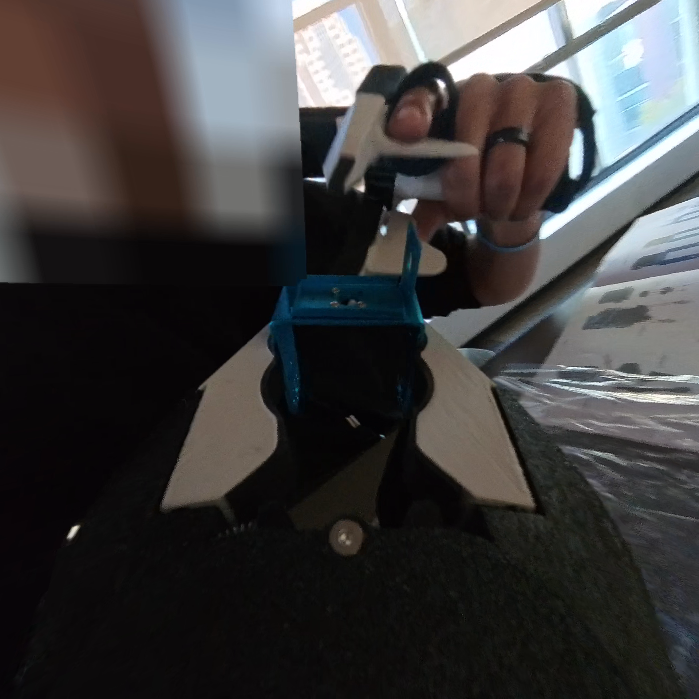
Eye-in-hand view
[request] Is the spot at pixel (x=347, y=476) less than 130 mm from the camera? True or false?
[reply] False.
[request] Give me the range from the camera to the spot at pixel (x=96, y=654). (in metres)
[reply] Close to 0.039 m.
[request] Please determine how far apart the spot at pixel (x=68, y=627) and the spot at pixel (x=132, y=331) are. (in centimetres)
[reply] Looks like 27.0 cm.
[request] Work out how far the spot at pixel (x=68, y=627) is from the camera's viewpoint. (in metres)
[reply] It's roughly 0.045 m from the lens.
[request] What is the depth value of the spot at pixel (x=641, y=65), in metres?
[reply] 2.172 m or so.
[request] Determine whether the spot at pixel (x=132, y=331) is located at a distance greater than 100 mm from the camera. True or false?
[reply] True.
